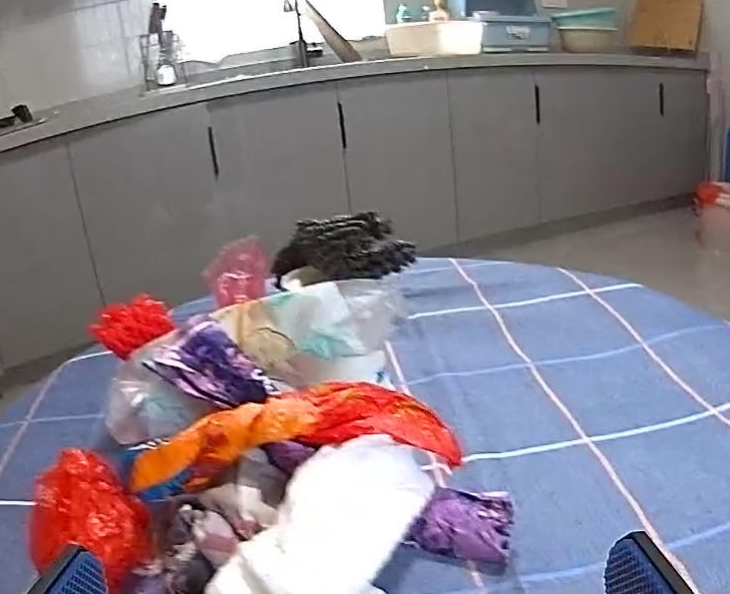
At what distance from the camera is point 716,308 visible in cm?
181.6

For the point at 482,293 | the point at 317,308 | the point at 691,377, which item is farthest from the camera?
the point at 482,293

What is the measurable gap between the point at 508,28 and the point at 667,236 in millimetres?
1126

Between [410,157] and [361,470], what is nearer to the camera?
[361,470]

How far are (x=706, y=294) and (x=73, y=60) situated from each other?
2.423 metres

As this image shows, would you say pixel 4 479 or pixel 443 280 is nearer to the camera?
pixel 4 479

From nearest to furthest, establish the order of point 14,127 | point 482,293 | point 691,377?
point 691,377, point 482,293, point 14,127

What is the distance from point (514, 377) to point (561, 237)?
2273 millimetres

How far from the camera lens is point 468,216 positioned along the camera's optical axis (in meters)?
2.312

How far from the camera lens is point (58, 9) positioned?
75.09 inches

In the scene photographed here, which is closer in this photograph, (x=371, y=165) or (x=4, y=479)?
(x=4, y=479)

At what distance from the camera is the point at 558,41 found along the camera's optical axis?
8.224ft

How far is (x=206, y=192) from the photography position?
6.036 ft

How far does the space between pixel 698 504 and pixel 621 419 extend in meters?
0.085

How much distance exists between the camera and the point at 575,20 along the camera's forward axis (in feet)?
8.005

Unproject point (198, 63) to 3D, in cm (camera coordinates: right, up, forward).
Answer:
(-63.5, 92.5, 223.5)

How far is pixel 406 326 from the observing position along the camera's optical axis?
48.4cm

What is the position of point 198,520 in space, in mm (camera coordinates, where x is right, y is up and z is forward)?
(-72, -96, 248)

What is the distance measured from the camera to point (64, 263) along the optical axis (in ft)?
5.573

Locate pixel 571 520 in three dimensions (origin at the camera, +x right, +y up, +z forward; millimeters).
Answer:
(101, -106, 273)

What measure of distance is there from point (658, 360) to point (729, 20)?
2989 mm

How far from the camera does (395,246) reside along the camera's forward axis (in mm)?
343

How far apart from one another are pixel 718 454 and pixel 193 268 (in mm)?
1772
